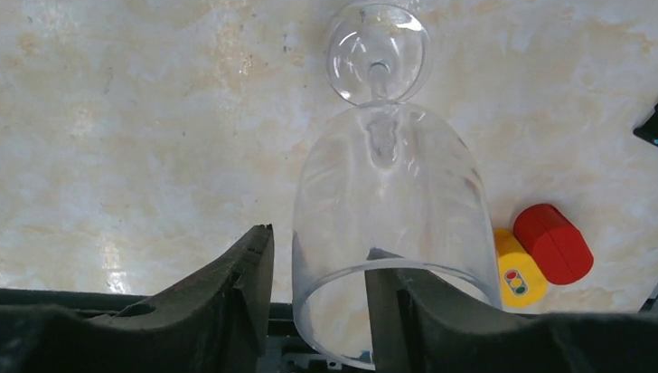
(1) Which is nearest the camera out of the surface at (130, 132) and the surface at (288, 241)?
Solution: surface at (130, 132)
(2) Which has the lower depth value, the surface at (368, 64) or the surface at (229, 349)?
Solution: surface at (229, 349)
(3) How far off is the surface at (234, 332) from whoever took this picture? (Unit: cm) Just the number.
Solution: 8.1
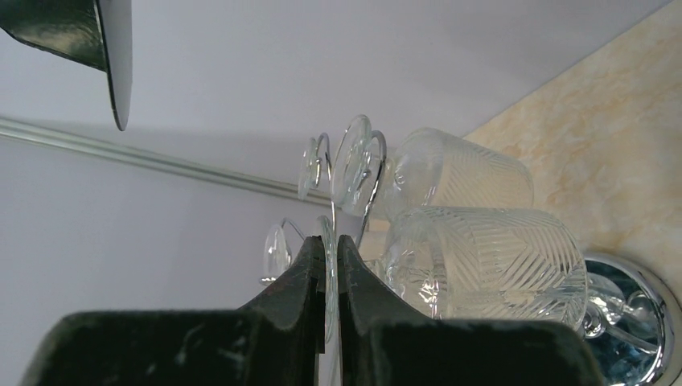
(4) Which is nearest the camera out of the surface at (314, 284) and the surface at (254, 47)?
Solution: surface at (314, 284)
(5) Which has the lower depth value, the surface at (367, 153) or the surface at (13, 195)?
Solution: surface at (367, 153)
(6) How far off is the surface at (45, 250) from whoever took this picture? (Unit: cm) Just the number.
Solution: 67.0
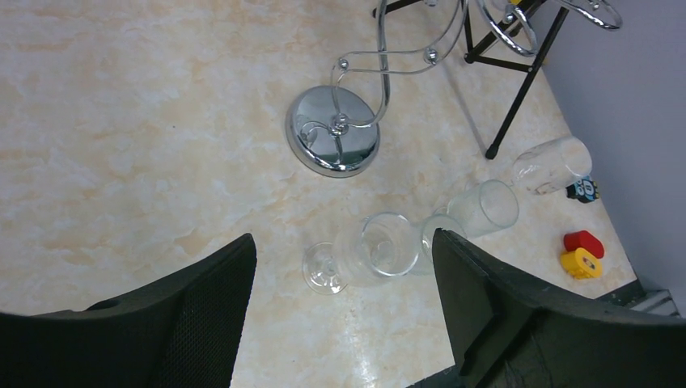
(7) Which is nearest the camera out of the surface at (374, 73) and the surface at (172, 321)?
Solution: surface at (172, 321)
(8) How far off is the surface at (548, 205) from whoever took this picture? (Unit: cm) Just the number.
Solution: 66.2
